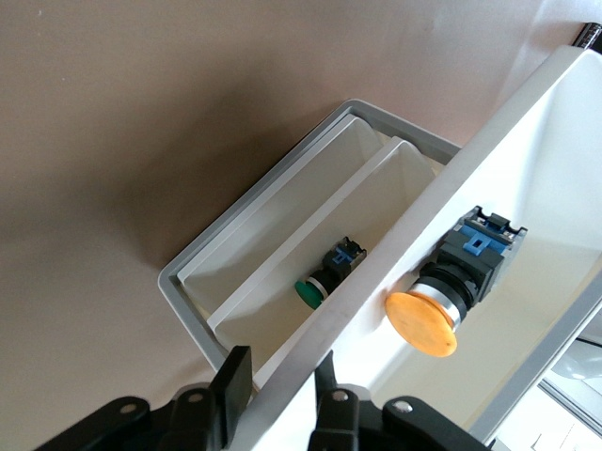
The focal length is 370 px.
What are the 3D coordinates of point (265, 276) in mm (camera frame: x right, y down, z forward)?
(-34, 43, 329)

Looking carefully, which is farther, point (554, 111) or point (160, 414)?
point (554, 111)

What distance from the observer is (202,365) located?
1.739 feet

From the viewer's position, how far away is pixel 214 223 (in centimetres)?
37.0

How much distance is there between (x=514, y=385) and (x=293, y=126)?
0.950 feet

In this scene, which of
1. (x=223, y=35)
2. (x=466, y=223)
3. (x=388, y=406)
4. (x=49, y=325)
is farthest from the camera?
(x=49, y=325)

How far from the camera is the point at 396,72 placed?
0.432 m

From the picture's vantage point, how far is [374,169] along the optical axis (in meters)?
0.352

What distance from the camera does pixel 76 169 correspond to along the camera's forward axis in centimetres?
26.0

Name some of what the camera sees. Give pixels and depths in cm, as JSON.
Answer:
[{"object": "green-capped button", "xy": [324, 278], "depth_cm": 37.1}]

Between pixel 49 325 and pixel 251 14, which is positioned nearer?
pixel 251 14

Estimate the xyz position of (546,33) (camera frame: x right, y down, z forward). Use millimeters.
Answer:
(423, -343, 631)

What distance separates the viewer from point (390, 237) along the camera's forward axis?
166mm

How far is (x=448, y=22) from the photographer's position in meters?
0.440

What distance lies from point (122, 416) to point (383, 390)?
0.219 m

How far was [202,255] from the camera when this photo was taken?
1.183 feet

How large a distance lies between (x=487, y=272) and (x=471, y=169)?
5.0 centimetres

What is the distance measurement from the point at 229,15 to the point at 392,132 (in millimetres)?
187
